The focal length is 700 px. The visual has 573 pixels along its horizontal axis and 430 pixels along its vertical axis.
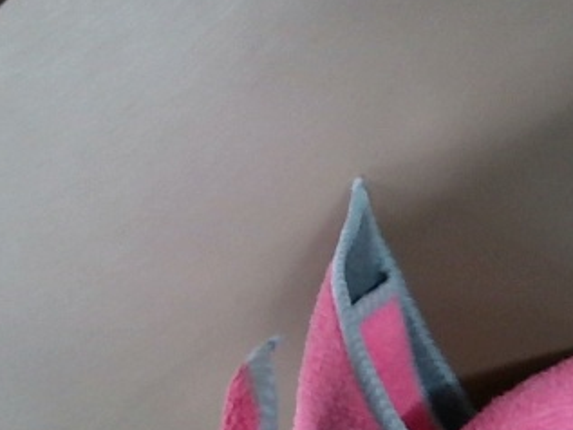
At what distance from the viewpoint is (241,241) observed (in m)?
0.228

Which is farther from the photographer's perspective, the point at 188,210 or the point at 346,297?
the point at 188,210

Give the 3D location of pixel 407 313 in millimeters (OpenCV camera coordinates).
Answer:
(38, 31, 219)

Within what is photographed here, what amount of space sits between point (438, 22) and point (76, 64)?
0.108 m

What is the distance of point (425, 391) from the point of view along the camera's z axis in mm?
225

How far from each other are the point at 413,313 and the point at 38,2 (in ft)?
0.484

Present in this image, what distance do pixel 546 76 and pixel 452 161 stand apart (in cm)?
3.6

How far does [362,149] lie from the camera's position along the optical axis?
0.214 metres

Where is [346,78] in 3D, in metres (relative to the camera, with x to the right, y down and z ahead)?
(0.018, -0.040, 0.208)

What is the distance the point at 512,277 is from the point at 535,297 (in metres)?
0.011

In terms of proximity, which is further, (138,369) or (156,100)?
(138,369)

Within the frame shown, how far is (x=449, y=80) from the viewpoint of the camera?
0.205 metres

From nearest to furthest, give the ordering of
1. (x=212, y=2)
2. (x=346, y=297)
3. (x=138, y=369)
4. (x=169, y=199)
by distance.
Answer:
(x=346, y=297)
(x=212, y=2)
(x=169, y=199)
(x=138, y=369)

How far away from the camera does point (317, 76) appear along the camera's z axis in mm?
209

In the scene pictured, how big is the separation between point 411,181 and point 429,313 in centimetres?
4.5

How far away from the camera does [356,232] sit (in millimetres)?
212

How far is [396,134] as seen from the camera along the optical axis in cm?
21.2

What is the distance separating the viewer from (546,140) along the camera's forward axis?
208 mm

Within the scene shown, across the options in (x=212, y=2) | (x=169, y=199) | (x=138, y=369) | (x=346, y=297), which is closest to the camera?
(x=346, y=297)

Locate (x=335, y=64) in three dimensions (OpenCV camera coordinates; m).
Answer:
(0.014, -0.044, 0.207)

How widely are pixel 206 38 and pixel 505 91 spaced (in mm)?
88

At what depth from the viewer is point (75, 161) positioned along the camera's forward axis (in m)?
0.225
